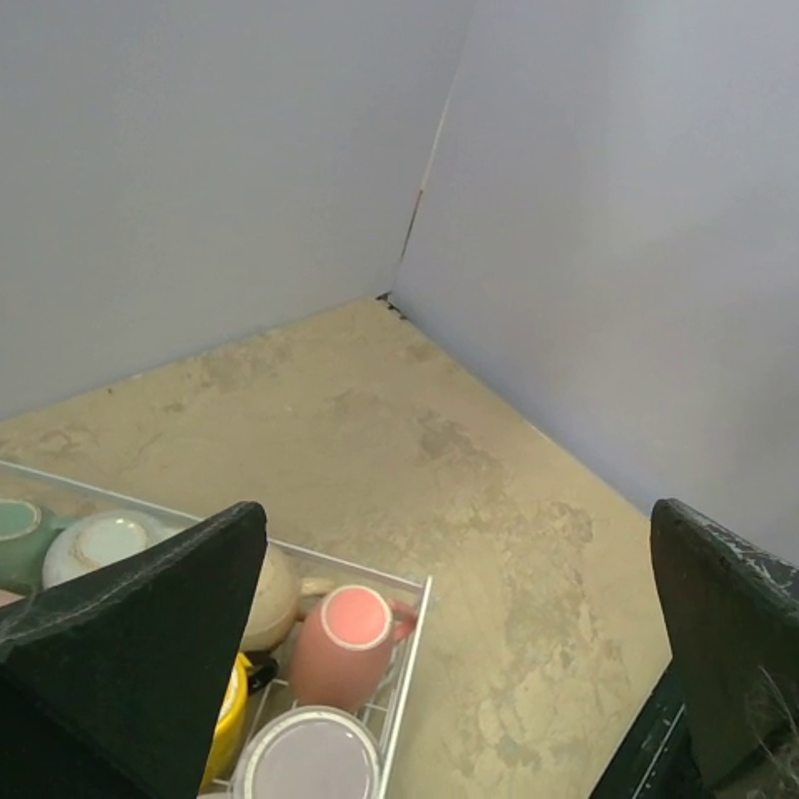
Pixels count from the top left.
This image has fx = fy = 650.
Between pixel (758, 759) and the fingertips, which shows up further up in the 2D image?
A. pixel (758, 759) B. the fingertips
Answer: B
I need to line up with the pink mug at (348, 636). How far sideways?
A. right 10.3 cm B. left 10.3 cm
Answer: B
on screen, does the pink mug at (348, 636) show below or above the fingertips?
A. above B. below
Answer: B
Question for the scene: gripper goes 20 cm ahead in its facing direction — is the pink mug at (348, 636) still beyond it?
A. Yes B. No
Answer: B
